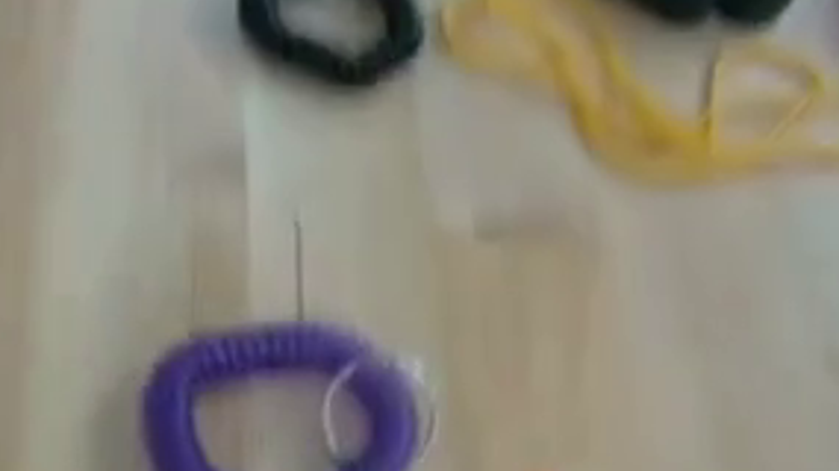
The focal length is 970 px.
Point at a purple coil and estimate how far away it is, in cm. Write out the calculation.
Location: (222, 360)
Edges: (151, 452), (417, 404)
Span in the image = sqrt((417 - 151)**2 + (452 - 404)**2) = 270 px
Physical span ~ 5.5 cm
Depth = focal length * physical span / span in the image = 970 * 5.5 / 270 = 19.8 cm
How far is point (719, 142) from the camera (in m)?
0.269
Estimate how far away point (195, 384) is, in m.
0.195
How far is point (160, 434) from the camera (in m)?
0.187
